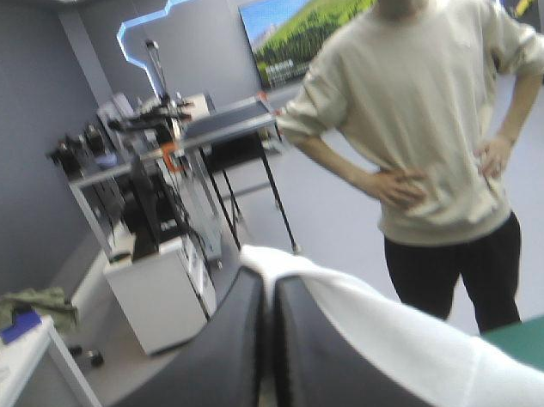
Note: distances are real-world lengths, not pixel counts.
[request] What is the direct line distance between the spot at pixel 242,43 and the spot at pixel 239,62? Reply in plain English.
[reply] The distance of the spot at pixel 242,43 from the spot at pixel 239,62 is about 0.19 meters.
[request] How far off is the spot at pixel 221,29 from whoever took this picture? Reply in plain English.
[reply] The spot at pixel 221,29 appears at a camera distance of 4.34 meters.
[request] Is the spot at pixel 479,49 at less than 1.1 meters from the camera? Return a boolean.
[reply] True
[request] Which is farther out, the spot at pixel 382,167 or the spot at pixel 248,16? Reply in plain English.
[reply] Between the spot at pixel 382,167 and the spot at pixel 248,16, the more distant from the lens is the spot at pixel 248,16.
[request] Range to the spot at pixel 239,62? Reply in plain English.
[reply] In camera coordinates, the spot at pixel 239,62 has a depth of 4.43 meters.
